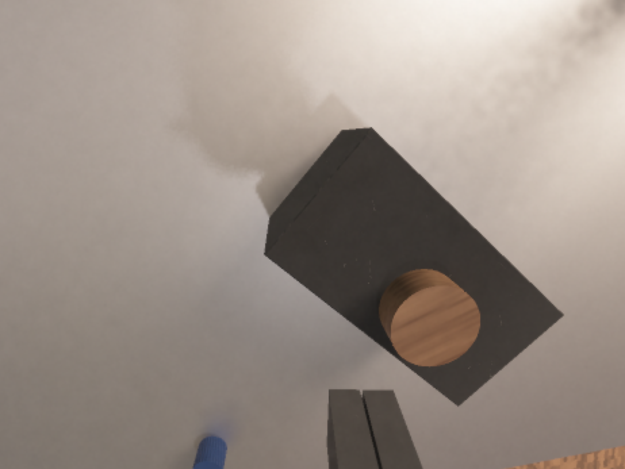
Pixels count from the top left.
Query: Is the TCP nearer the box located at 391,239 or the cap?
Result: the box
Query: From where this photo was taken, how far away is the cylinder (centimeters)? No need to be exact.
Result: ~19 cm
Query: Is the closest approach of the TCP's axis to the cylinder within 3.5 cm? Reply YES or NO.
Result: NO
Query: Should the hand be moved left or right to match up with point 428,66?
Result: right
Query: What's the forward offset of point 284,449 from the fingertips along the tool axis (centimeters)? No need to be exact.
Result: ~20 cm
